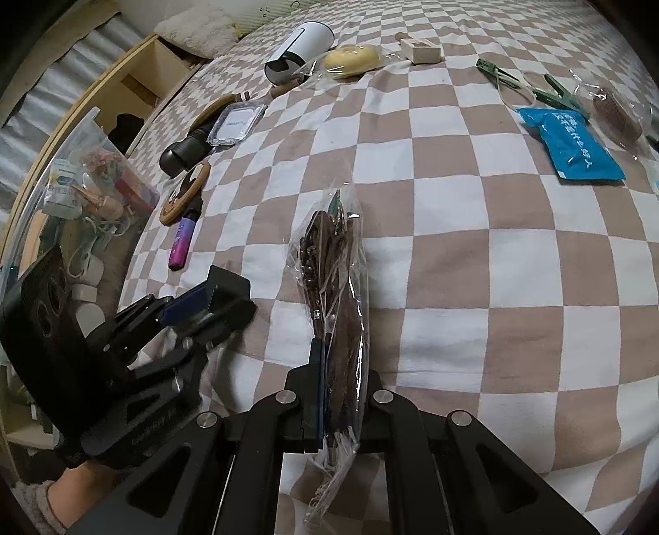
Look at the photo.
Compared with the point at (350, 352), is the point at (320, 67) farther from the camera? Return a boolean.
true
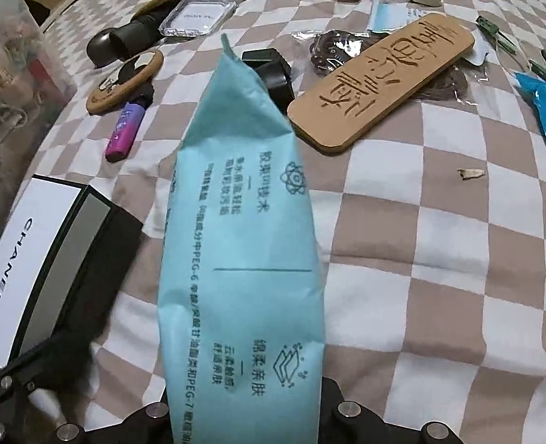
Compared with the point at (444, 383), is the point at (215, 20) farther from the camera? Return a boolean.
true
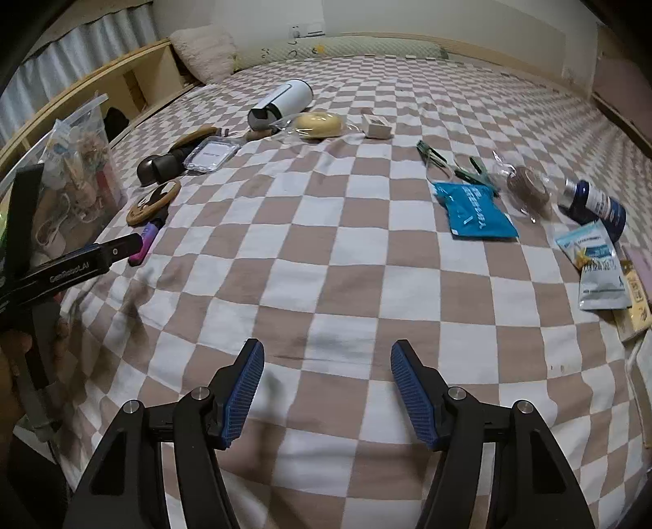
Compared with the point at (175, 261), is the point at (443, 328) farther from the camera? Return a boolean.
false
